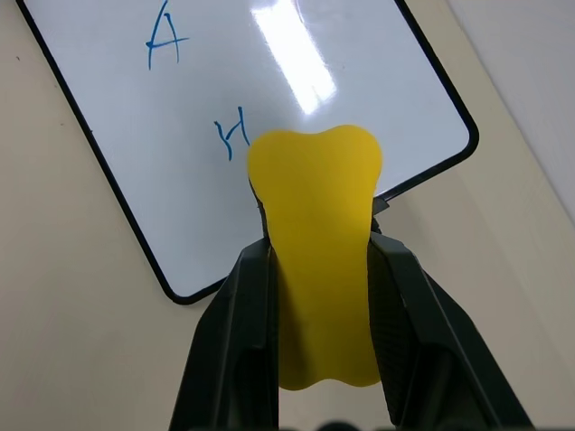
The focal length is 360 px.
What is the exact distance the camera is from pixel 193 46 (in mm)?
223

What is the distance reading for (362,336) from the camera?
8.8 cm

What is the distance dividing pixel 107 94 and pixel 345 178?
0.661ft

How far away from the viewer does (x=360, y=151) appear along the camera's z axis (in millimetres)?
94

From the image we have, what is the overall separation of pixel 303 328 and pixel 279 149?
0.151ft

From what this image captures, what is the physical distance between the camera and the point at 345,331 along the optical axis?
0.292 feet

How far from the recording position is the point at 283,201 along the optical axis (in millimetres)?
90

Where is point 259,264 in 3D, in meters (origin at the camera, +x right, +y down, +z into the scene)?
(-0.006, 0.011, 0.079)

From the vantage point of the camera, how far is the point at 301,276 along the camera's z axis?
8.9 centimetres

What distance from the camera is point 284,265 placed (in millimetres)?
88

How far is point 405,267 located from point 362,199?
0.023 meters

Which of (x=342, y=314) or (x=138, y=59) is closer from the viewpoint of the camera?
(x=342, y=314)

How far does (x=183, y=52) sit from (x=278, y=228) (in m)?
0.183

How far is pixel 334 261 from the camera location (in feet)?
0.294

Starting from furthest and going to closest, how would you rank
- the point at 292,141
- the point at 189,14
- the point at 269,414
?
1. the point at 189,14
2. the point at 292,141
3. the point at 269,414

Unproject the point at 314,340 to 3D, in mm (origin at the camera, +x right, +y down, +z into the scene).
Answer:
(7, 31, 90)

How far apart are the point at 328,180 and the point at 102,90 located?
20.2cm

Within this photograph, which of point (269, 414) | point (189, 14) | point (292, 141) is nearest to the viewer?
point (269, 414)

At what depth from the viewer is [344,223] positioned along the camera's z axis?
89mm

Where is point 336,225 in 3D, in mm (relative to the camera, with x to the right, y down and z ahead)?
(12, 2, 89)

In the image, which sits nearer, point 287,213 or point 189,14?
point 287,213
